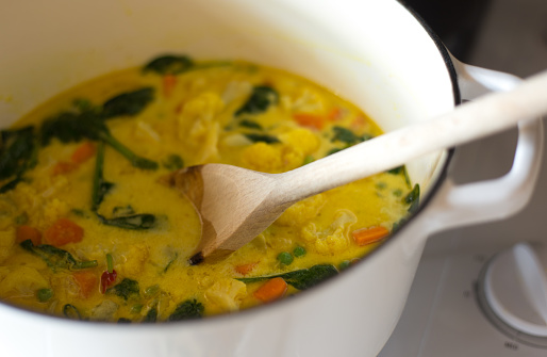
Estimate the distance from the camera to the cauliflower floret at (201, 125). [inches] Roughly is fine. 21
what is distance of the carrot slice at (63, 232) to the camera
[inches] Roughly is fine. 19
I need the length of the carrot slice at (63, 232). [inches] Roughly is fine. 1
the depth at the pot handle at (496, 189)? [inches] Roughly is fine. 14
The cauliflower floret at (201, 125) from the pot handle at (496, 189), distance? [inches] Roughly is fine. 9
